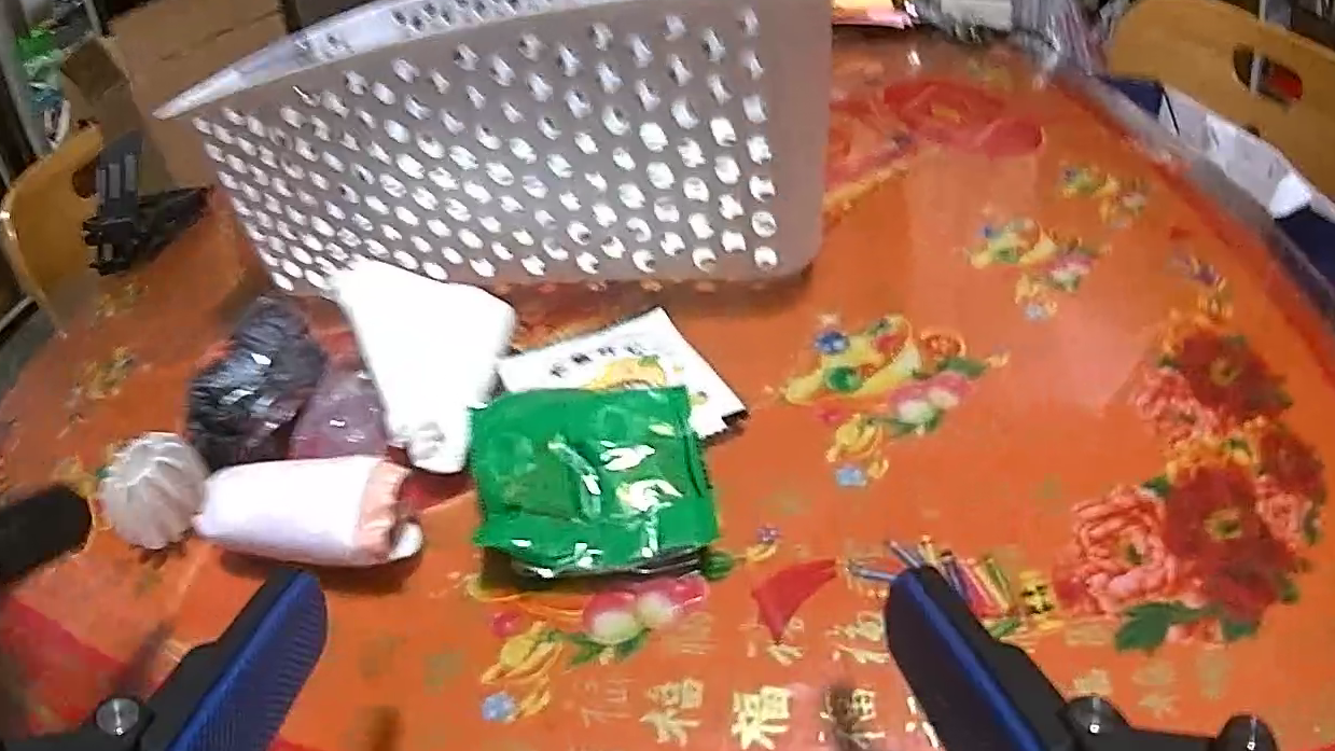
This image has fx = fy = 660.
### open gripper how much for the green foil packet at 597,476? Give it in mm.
Roughly 69 mm.

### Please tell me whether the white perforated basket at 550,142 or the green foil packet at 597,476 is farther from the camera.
The white perforated basket is more distant.

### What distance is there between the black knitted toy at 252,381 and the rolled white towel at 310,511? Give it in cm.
About 7.2 cm apart.

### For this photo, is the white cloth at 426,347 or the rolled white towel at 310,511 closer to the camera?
The rolled white towel is nearer.

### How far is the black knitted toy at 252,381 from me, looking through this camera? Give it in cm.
It's roughly 21.7 cm from the lens.

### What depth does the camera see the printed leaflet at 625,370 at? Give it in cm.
About 22.6 cm from the camera.

